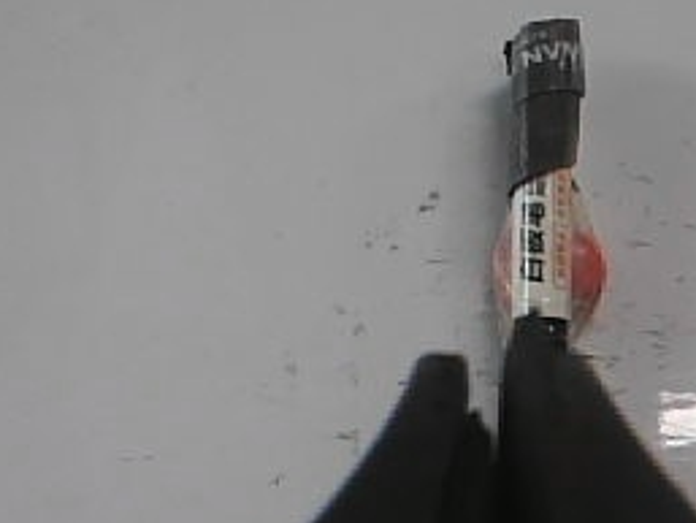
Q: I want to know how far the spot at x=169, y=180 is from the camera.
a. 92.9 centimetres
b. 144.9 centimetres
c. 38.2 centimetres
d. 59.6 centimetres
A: c
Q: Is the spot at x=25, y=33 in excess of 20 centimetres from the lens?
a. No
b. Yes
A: b
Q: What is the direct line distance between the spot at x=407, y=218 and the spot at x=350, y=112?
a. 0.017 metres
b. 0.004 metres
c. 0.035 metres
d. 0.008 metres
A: c
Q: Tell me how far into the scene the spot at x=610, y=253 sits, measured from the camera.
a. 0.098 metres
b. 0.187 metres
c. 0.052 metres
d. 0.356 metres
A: d
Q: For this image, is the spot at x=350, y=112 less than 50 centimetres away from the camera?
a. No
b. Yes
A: b
